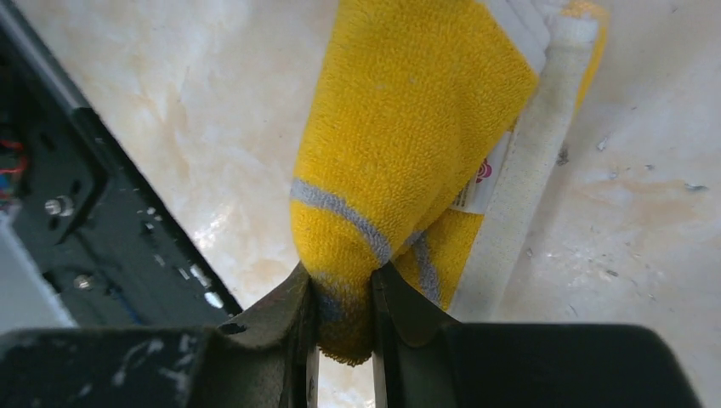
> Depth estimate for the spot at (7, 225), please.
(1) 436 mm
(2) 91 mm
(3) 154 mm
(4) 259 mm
(4) 259 mm
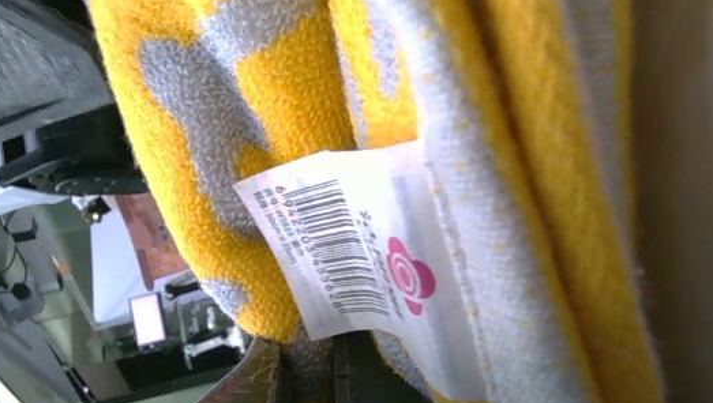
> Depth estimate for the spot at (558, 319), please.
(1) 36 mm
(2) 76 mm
(2) 76 mm
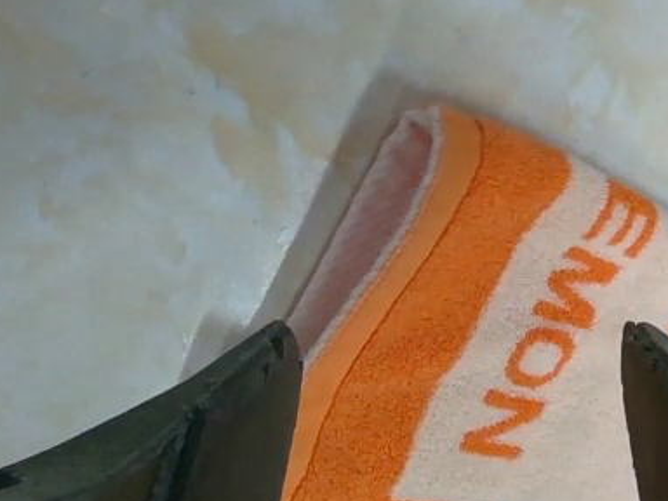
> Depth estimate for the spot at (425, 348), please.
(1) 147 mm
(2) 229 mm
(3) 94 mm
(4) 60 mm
(2) 229 mm
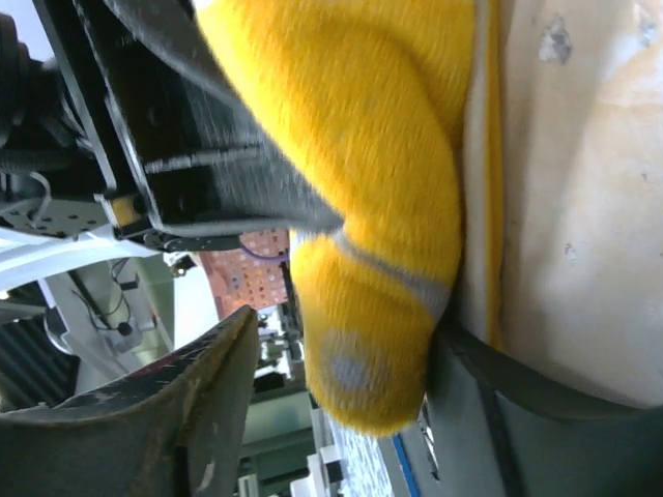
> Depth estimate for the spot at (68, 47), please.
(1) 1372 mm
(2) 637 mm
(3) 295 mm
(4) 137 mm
(4) 137 mm
